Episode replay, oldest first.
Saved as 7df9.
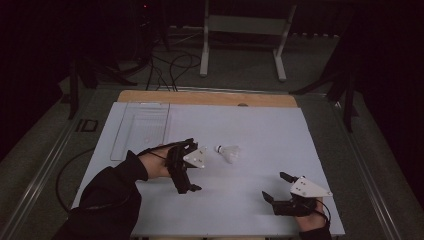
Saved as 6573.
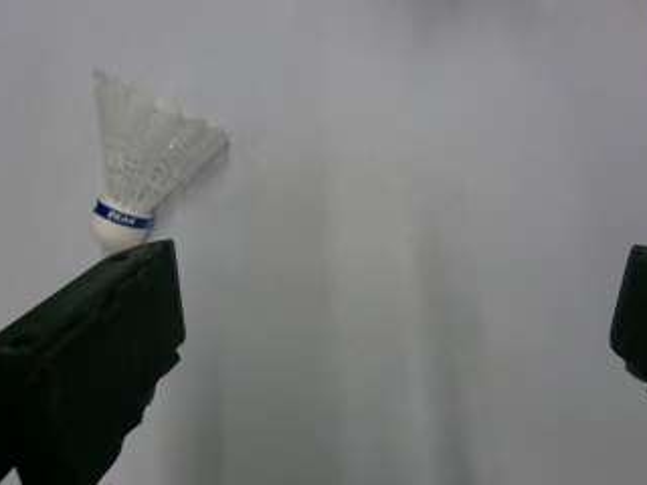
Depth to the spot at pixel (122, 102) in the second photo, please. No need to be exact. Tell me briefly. Roughly 0.20 metres from the viewpoint.
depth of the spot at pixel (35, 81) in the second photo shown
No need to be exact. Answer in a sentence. I'd estimate 0.28 metres.
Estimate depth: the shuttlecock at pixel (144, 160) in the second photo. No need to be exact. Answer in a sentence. It's about 0.20 metres away.
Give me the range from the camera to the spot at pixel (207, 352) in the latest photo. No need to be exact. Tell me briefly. Estimated at 0.21 metres.
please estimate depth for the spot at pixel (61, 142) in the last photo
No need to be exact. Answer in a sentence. It's 0.26 metres away.
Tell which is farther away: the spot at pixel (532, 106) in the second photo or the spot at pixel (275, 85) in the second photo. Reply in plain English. Looks like the spot at pixel (275, 85) in the second photo.
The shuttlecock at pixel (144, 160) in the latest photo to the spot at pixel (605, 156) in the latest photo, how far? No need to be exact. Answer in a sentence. It comes to 0.21 metres.
